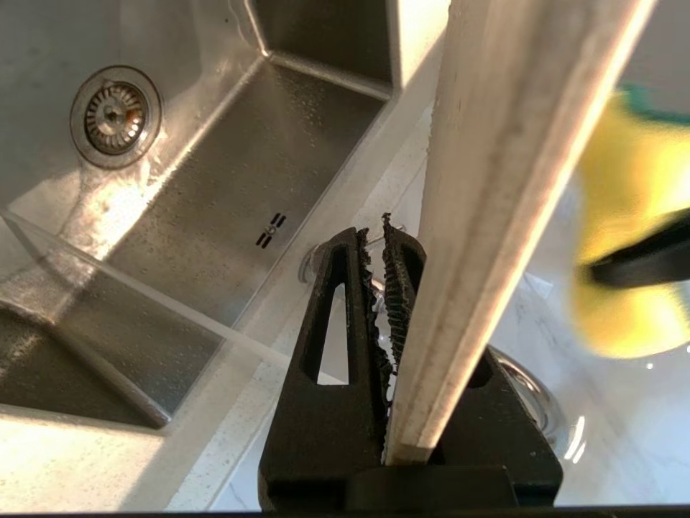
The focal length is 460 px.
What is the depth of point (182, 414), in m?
0.50
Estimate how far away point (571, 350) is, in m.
0.55
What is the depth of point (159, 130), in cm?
57.1
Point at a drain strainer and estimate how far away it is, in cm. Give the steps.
Location: (115, 117)
Opposite edges: (115, 66), (115, 167)
Apparent size = 167 - 66 = 101 px
Real size: about 11.2 cm
Distance from the camera = focal length * real size / apparent size = 460 * 11.2 / 101 = 51.0 cm
